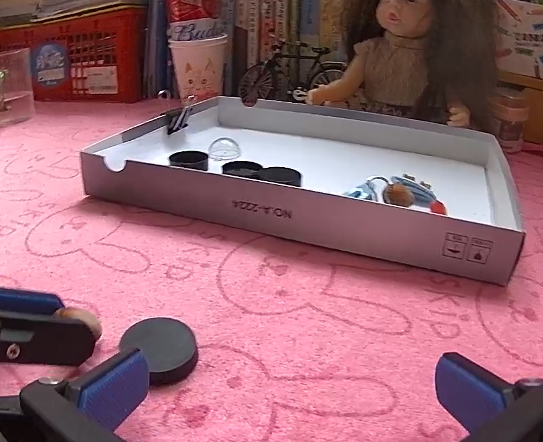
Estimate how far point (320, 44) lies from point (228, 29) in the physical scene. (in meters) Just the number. 0.136
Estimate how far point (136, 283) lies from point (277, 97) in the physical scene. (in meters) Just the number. 0.450
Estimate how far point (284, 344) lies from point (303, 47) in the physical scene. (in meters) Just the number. 0.511
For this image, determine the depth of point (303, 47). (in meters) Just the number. 0.609
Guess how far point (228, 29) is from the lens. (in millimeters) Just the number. 623
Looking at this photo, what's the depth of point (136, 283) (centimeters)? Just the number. 23.1
